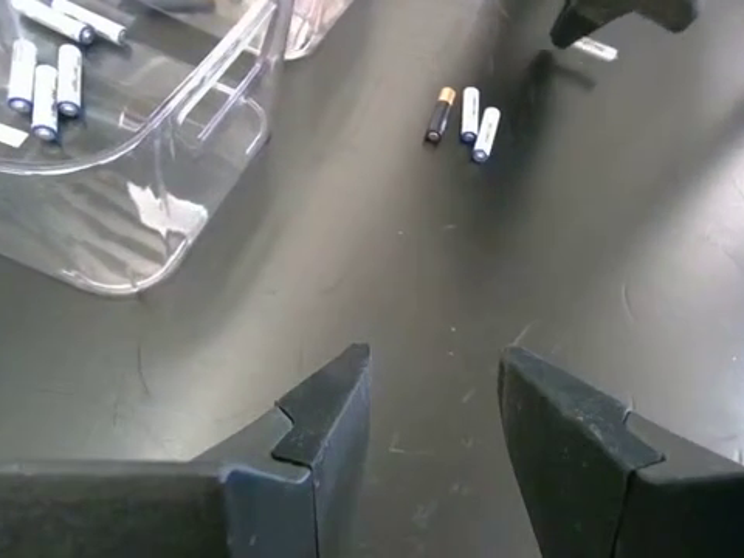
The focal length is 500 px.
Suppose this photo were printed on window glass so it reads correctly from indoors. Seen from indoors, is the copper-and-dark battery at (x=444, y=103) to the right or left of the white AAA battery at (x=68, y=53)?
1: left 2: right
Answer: 2
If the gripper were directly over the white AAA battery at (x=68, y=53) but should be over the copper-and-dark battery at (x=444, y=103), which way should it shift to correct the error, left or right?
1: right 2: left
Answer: 1
